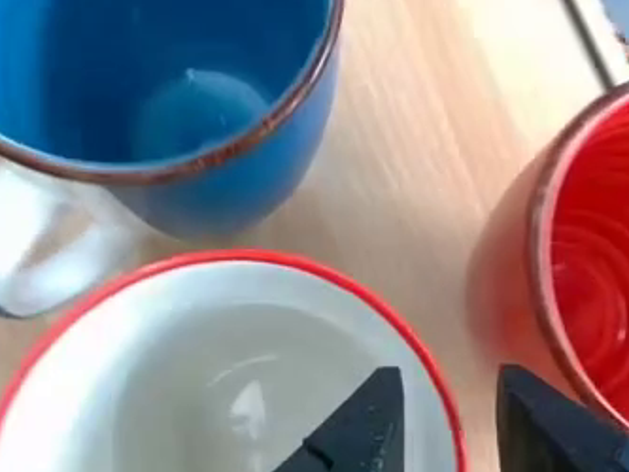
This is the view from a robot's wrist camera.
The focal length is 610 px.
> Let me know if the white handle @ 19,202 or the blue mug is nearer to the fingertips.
white handle
